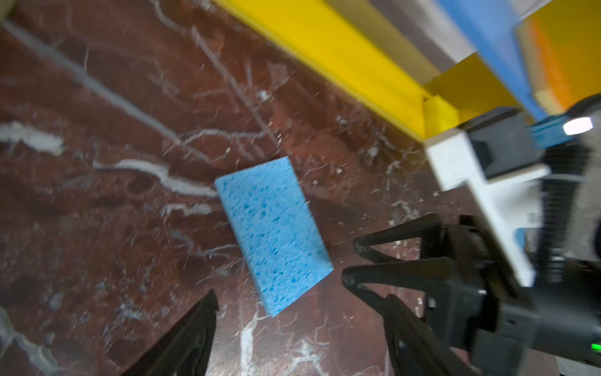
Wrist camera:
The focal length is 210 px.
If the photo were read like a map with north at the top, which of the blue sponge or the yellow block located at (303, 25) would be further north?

the yellow block

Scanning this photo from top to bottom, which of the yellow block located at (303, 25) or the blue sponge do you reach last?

the blue sponge

